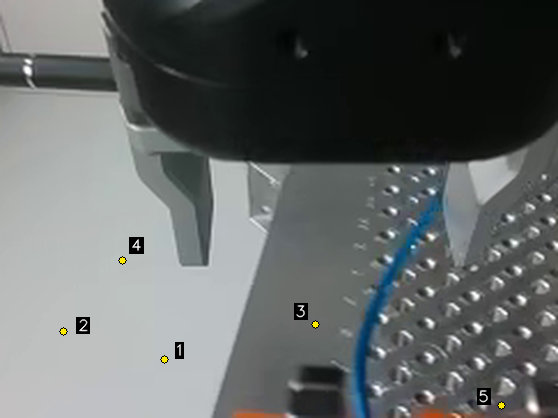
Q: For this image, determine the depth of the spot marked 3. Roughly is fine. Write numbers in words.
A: Twelve inches
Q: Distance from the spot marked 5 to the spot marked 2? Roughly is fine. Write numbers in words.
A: Forty-four inches
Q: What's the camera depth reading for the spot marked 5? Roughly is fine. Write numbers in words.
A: Eleven inches
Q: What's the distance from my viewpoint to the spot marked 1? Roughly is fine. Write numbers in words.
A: Forty-eight inches
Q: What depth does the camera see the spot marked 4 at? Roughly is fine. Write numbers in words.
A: Fifty-six inches
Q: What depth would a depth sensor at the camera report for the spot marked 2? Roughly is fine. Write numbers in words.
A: Fifty inches
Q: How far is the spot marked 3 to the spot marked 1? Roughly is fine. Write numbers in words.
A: Thirty-eight inches
